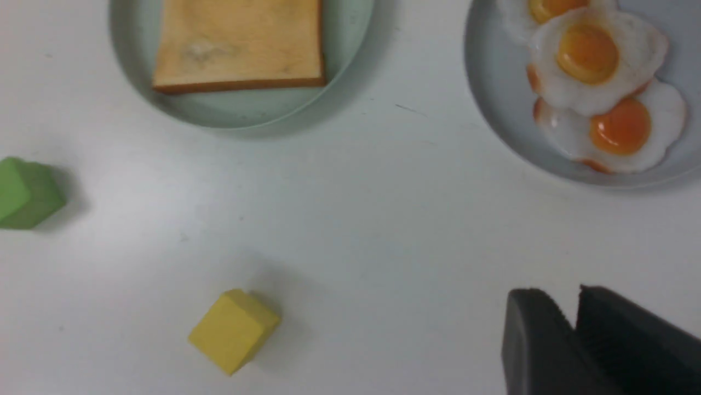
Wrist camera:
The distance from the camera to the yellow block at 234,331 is 300 mm.
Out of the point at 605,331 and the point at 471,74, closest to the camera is the point at 605,331.
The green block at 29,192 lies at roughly 325 mm from the camera.
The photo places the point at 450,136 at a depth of 335 mm.
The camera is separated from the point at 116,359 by 341 mm.
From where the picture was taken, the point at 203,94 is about 354 mm away.
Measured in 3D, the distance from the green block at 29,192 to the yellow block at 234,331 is 165 mm.
